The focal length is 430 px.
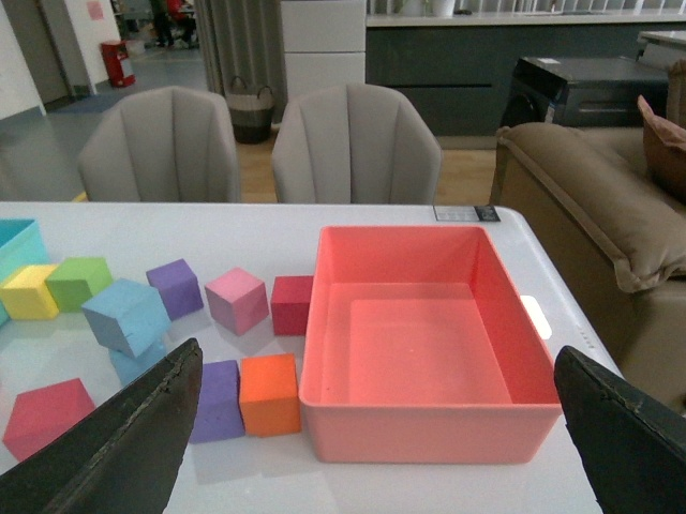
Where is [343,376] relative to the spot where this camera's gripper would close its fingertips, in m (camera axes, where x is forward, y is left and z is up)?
(0.420, 0.008, -0.117)

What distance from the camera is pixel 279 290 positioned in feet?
1.886

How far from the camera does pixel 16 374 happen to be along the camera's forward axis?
0.534 m

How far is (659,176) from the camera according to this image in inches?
45.72

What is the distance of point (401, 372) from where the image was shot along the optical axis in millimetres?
525

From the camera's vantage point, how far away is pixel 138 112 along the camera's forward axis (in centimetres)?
117.0

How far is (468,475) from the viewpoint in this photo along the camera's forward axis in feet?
1.382

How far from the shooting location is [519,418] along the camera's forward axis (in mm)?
375

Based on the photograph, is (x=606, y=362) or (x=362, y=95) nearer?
(x=606, y=362)

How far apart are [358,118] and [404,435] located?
93.7 cm

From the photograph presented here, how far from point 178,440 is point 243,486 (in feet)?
1.245

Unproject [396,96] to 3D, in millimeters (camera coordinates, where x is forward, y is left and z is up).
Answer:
(1141, -141, 444)

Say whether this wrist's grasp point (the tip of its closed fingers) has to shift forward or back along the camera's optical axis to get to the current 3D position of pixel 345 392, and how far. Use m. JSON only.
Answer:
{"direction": "forward", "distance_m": 0.400}

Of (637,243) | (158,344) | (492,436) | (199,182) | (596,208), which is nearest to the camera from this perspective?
(492,436)

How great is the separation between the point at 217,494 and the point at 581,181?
1184 mm

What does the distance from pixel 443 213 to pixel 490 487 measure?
0.583 meters

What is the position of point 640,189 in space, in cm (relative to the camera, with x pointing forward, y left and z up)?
(107.9, -75.8, 18.7)

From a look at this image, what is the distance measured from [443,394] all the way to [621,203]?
822 mm

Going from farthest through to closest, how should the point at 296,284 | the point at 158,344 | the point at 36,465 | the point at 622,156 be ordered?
the point at 622,156 > the point at 296,284 > the point at 158,344 > the point at 36,465

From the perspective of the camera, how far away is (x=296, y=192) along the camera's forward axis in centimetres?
112.8

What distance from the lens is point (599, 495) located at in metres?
0.085

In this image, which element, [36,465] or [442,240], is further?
[442,240]

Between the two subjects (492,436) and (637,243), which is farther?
(637,243)

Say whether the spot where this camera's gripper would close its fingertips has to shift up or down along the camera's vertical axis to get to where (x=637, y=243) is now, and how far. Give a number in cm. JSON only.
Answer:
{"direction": "up", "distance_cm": 6.3}

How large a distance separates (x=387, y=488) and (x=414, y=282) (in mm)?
331

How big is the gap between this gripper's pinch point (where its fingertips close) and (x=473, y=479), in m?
0.390

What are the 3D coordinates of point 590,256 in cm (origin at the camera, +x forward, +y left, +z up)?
(110.0, -63.9, 1.5)
